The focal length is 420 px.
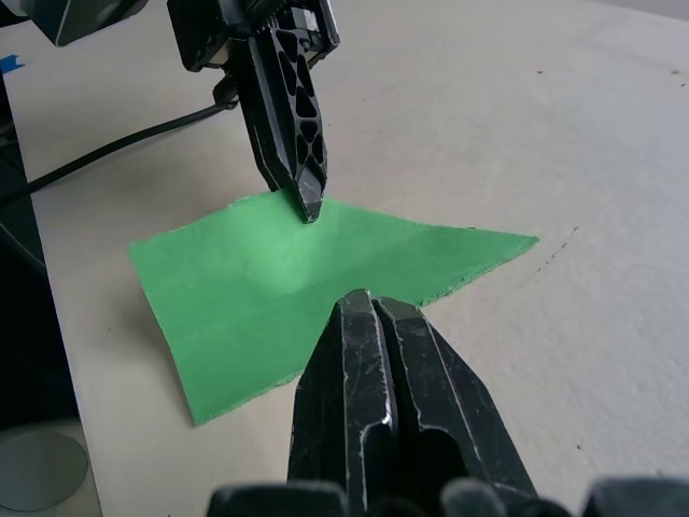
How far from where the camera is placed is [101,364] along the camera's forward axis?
156mm

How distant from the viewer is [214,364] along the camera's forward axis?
0.481 ft

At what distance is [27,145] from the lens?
27.3 centimetres

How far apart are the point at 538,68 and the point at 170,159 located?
0.698 feet

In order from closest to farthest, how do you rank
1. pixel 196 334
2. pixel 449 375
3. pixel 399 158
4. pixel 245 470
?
1. pixel 449 375
2. pixel 245 470
3. pixel 196 334
4. pixel 399 158

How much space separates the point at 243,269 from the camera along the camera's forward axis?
16.0 cm

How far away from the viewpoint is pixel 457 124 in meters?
0.21

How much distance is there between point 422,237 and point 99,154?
205 millimetres

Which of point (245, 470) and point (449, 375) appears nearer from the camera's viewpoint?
point (449, 375)

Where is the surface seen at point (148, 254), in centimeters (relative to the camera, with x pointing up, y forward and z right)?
(0.1, 15.2, -7.1)

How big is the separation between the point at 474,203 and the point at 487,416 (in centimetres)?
12.0

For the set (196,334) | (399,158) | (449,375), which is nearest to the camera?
(449,375)

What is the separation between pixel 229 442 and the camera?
0.427 ft

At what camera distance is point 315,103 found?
17.2 cm

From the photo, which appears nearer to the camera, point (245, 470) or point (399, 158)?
point (245, 470)

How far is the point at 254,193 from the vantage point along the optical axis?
0.662 ft

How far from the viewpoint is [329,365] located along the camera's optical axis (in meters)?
0.07

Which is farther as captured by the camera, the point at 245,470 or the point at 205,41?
the point at 205,41

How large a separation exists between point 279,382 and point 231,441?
22mm

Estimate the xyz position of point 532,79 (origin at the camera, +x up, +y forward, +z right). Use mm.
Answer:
(96, 227, 102)

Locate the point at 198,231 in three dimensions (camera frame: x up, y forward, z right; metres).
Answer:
(0.009, 0.157, -0.055)

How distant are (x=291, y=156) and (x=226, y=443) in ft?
0.34

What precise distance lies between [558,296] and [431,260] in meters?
0.04
